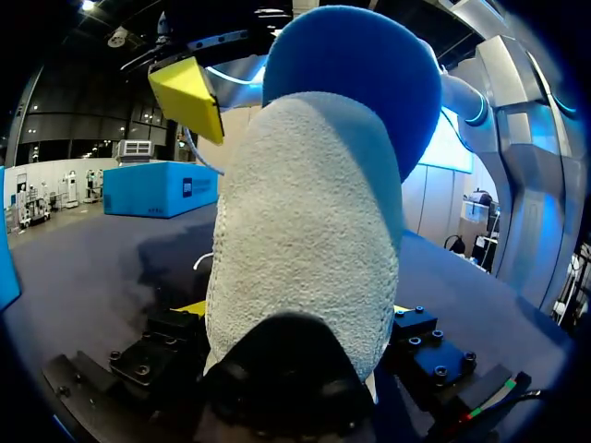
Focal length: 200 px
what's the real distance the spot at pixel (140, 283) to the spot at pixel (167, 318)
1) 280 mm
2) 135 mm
2
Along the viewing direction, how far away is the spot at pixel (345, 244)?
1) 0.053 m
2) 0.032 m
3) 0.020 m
1
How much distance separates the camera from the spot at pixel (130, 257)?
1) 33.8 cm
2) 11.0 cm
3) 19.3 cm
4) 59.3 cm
3
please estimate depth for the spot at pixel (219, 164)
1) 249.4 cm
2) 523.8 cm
1
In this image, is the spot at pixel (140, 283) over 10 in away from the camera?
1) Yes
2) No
2
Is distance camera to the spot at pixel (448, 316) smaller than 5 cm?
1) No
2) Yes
1
